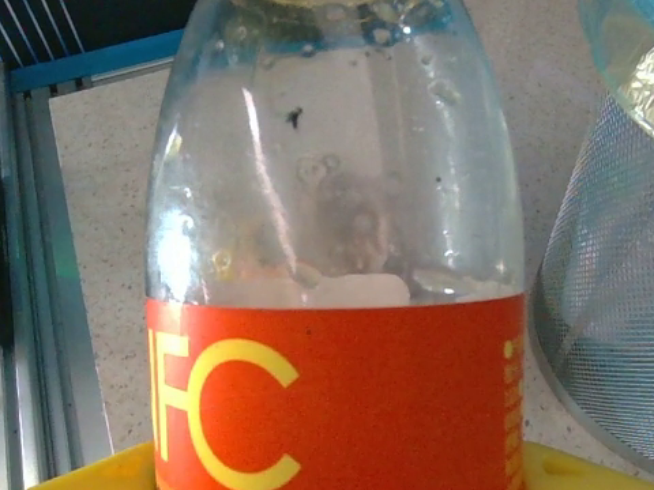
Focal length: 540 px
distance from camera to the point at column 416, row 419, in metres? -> 0.061 m
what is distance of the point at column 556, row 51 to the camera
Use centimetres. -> 62.6 cm
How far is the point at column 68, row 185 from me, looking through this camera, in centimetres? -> 50.5 cm
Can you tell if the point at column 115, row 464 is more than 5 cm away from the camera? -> Yes
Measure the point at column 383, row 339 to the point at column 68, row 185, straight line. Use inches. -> 20.2 in
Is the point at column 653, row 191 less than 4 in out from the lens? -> No
